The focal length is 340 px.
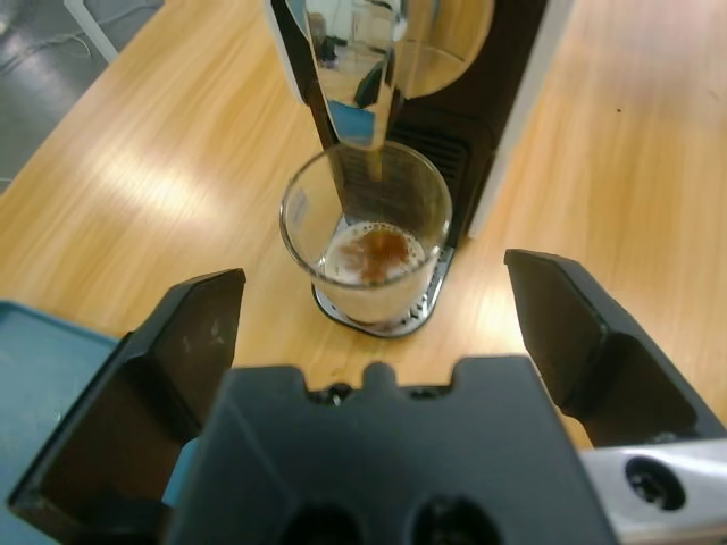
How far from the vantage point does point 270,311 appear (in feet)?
0.807

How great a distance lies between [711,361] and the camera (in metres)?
0.211

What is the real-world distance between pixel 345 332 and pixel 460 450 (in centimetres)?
19.4

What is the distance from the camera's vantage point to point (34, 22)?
175.1 cm

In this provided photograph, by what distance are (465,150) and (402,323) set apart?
4.12 inches

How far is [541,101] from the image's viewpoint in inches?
11.45

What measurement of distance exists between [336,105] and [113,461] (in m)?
0.108

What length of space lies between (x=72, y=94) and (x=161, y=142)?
72.16 inches

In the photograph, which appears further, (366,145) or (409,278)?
(409,278)

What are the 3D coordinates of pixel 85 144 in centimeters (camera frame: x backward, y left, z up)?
(-31.5, 27.1, 14.2)

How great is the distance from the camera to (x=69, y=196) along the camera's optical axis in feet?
0.970

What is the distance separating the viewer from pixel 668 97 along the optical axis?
28.4cm

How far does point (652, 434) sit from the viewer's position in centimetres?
6.5

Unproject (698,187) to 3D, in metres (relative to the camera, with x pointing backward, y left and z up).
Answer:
(-0.253, -0.252, 0.082)

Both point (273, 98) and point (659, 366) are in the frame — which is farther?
point (273, 98)

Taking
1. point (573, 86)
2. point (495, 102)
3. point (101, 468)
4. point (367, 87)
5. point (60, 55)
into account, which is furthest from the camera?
point (60, 55)

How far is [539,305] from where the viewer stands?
0.098 meters

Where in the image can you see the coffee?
(372, 252)
